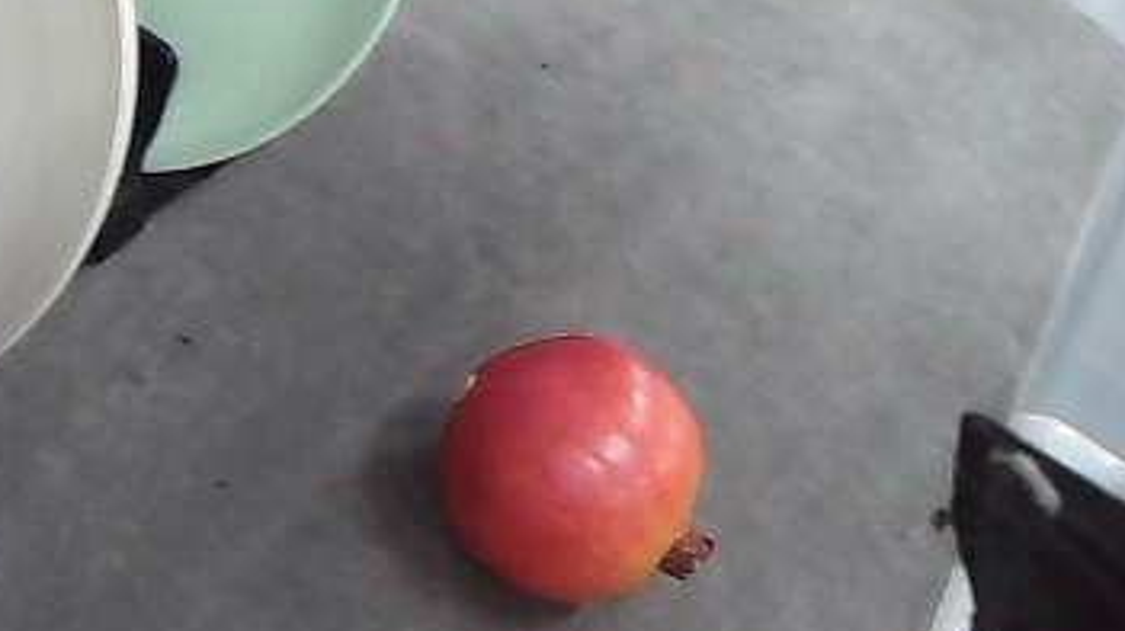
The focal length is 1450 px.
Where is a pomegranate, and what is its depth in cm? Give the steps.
Position in the image: (575, 450)
Edges: (559, 338), (582, 600)
Apparent size = sqrt((582 - 559)**2 + (600 - 338)**2) = 263 px
Real size ~ 7.9 cm
Distance = focal length * real size / apparent size = 1450 * 7.9 / 263 = 43.6 cm
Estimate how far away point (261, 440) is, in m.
0.47
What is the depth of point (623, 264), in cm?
59.8
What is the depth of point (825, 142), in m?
0.72
